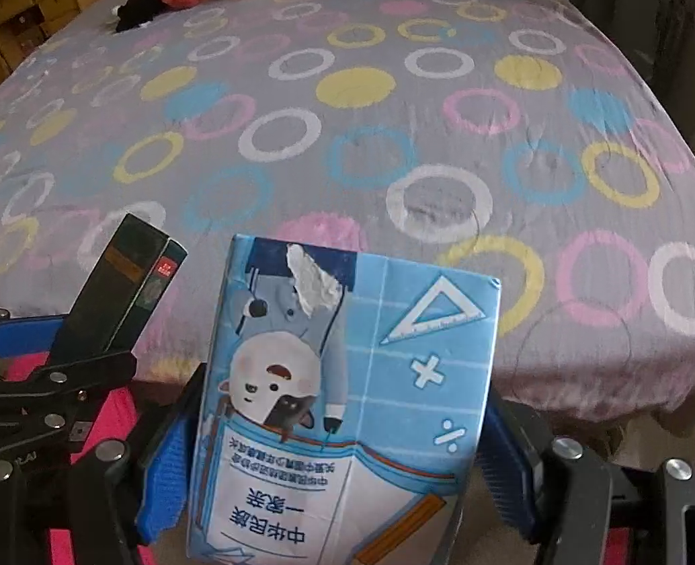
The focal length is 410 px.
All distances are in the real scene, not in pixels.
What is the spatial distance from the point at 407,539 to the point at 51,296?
1.197ft

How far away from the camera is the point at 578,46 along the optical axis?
19.51 inches

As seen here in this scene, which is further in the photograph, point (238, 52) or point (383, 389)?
point (238, 52)

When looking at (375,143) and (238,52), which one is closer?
(375,143)

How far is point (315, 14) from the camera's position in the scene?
0.637 meters

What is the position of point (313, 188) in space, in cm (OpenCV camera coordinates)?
(-2.9, -8.1, 35.1)

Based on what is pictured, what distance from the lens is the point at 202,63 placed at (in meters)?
0.558

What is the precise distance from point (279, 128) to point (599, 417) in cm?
40.5

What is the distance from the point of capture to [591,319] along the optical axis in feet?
0.827

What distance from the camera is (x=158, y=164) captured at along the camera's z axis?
40.4 centimetres

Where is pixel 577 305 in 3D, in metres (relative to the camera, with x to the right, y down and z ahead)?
(0.161, 0.017, 0.260)

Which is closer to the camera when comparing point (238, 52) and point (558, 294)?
point (558, 294)

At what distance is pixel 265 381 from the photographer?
75 millimetres

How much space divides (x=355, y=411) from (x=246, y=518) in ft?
0.108

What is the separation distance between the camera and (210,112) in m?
0.458

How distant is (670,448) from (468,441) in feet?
2.545

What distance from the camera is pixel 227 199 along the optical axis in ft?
1.166
